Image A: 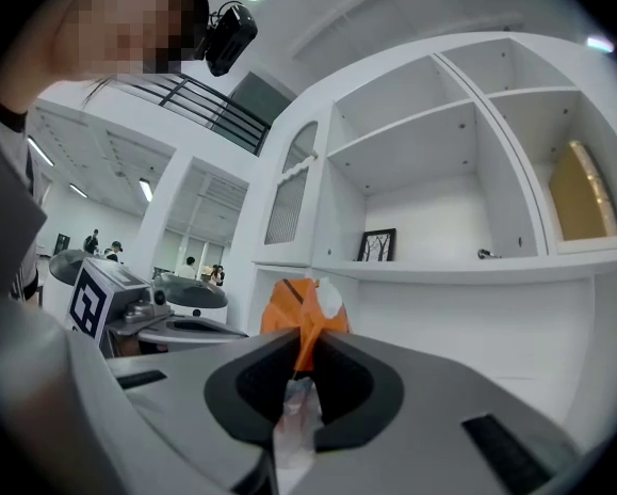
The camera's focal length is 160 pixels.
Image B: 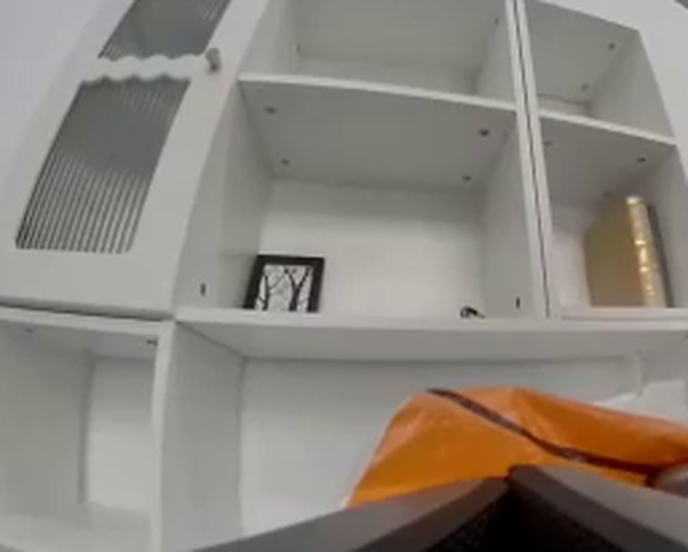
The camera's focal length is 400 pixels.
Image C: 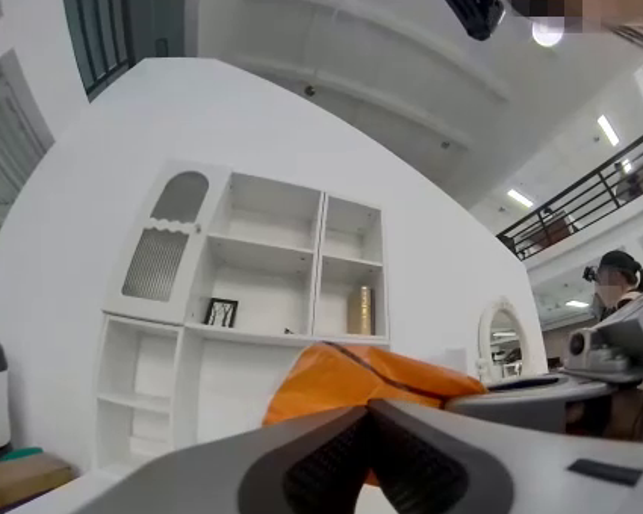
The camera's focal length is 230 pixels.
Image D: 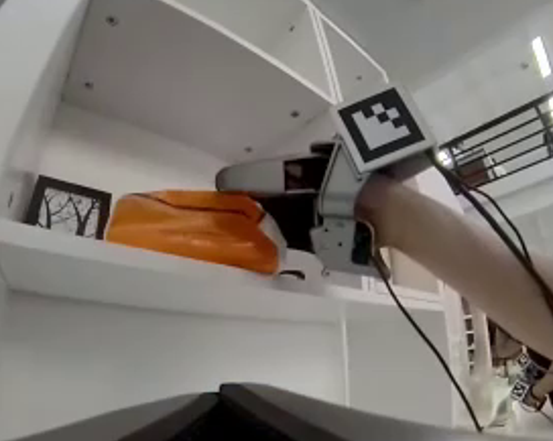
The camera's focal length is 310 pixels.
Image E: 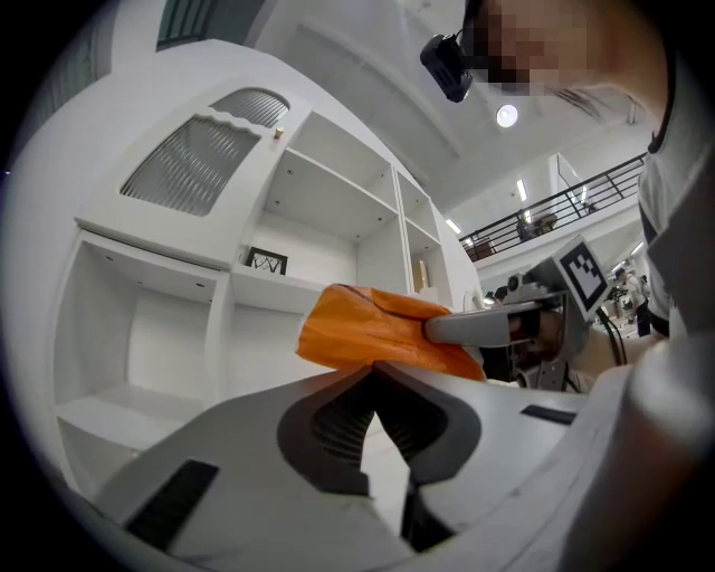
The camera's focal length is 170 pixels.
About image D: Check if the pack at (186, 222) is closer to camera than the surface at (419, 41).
Yes.

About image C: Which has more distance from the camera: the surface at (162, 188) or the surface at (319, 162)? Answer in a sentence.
I think the surface at (319, 162).

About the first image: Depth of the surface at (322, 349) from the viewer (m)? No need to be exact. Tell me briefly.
Roughly 0.09 m from the viewpoint.

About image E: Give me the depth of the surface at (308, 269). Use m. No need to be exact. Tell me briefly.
Around 0.53 m.

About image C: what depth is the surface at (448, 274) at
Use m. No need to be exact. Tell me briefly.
Approximately 1.30 m.

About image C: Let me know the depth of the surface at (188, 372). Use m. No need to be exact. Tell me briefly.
Estimated at 0.66 m.

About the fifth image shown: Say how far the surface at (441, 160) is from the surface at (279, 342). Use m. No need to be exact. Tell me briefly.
Looks like 3.66 m.

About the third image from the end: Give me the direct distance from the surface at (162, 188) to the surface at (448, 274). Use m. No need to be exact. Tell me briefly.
About 1.55 m.

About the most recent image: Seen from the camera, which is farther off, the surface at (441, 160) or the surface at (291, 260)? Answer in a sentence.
The surface at (441, 160) lies farther out.

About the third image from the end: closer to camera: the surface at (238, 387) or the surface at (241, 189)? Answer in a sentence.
The surface at (238, 387) is in front.

